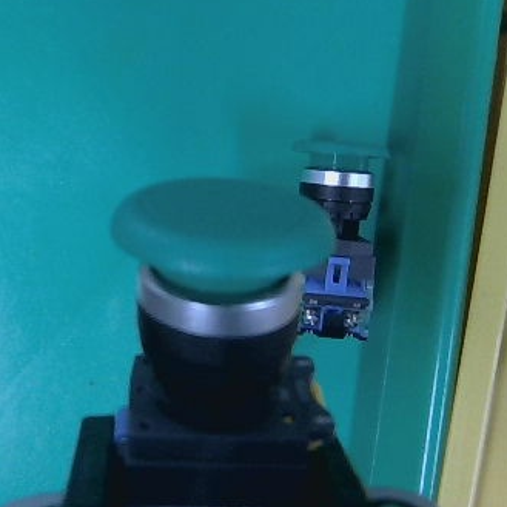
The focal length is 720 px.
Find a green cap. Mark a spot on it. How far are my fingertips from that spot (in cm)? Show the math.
Where the fingertips would meet: pixel (202, 458), depth ≈ 16.0 cm
Green cap: pixel (219, 238), depth ≈ 12.3 cm
Ahead = object depth − fingertip depth = 12.3 − 16.0 = -3.7 cm
Right of the fingertips ≈ 0.0 cm
Down from the fingertips ≈ -5.1 cm
Distance = √(ahead² + right² + down²) = √((-3.7)² + 0.0² + (-5.1)²) = 6.3 cm
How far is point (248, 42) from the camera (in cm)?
31.8
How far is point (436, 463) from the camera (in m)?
0.29
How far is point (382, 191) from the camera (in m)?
0.32
